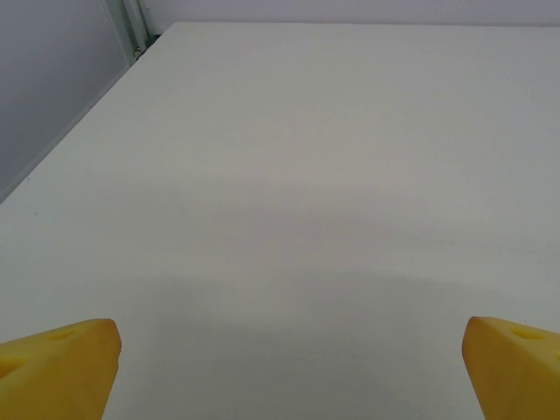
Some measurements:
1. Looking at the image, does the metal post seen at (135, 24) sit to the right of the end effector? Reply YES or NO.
NO
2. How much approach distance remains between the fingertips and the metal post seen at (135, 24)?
About 15.3 in along the axis.
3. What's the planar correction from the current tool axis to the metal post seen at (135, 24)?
It's 7.0 in left and 3.6 in up in the gripper's frame.
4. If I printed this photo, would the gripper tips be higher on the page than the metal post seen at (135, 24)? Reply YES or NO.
NO.
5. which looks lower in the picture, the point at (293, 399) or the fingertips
The point at (293, 399) is lower in the picture.
